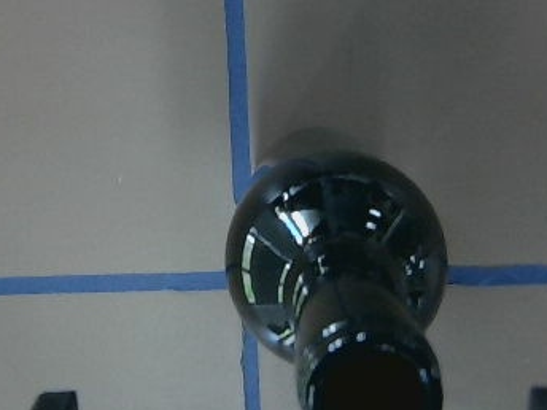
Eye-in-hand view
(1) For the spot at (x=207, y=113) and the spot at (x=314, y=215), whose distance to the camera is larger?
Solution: The spot at (x=207, y=113)
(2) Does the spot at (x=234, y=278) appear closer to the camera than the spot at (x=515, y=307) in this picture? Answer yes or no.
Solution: Yes
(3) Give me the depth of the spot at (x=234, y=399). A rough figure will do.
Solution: About 41 centimeters
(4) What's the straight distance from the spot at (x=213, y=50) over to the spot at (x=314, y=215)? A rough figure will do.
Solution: About 18 centimeters
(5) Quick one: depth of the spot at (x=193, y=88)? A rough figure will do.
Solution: About 38 centimeters
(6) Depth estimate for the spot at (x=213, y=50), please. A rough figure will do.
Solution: About 38 centimeters
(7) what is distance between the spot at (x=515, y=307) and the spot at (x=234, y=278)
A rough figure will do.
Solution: About 21 centimeters
